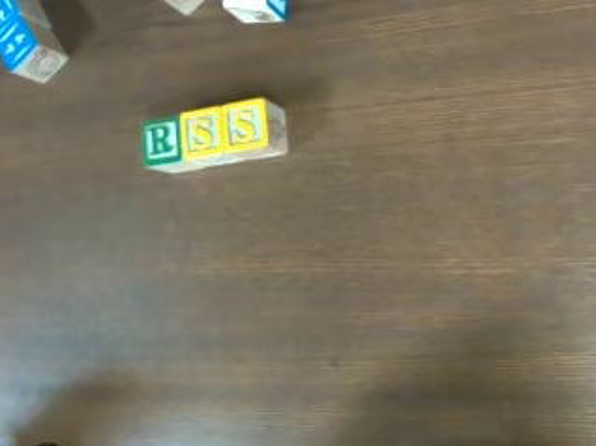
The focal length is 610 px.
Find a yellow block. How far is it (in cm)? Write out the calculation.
Position in the image: (201, 122)
Edge pixels: (200, 108), (206, 159)
Size in pixels = sqrt((206 - 200)^2 + (159 - 108)^2) = 51 px
Real size ≈ 3.2 cm
Distance from the camera = focal length * real size / size in pixels = 610 * 3.2 / 51 = 38.3 cm
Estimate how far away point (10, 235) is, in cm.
47.3
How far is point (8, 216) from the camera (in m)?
0.473
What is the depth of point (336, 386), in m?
0.395
